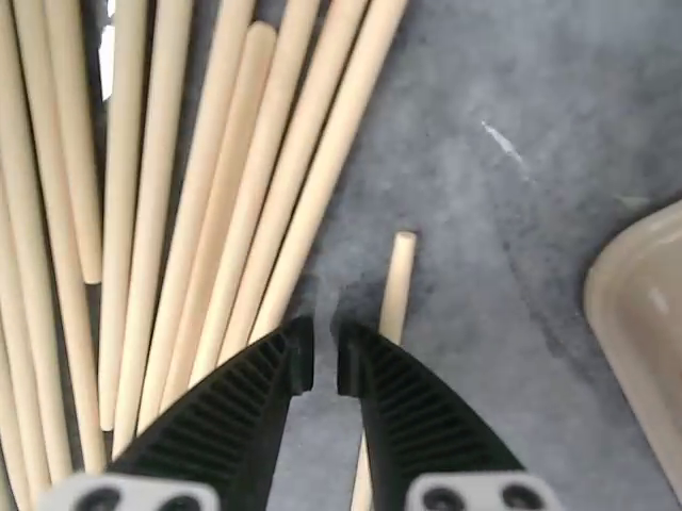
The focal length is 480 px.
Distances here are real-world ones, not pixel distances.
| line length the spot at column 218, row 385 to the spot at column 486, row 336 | 7 centimeters |
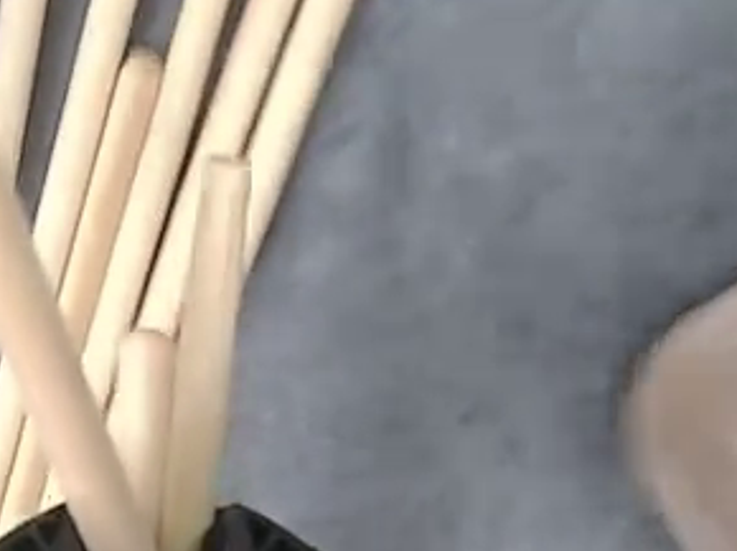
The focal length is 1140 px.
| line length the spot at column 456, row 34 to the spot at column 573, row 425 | 6 centimeters |
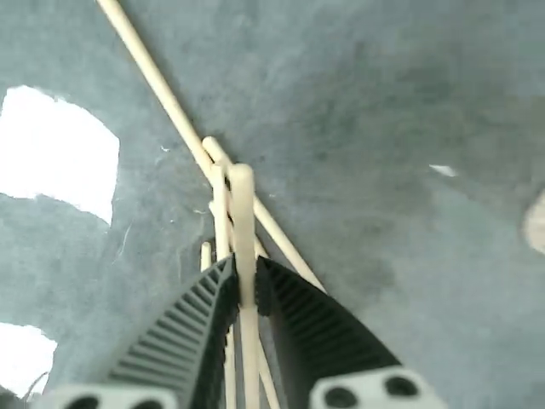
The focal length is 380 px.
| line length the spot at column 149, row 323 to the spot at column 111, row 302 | 12 centimeters |
